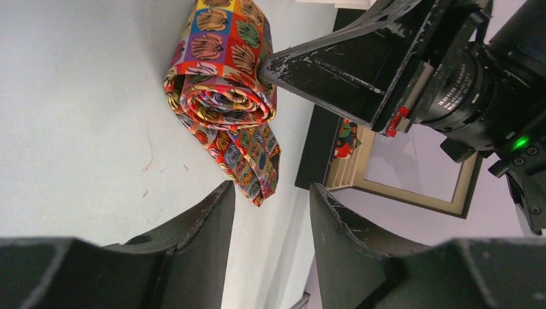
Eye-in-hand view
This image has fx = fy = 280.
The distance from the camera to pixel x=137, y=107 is 0.163 m.
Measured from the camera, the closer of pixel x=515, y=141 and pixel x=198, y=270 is pixel x=198, y=270.
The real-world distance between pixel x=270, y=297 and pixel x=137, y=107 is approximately 0.421 m.
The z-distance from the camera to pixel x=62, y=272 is 0.034 m.
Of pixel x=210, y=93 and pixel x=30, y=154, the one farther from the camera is pixel x=210, y=93.
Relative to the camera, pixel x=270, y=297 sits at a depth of 0.474 m.
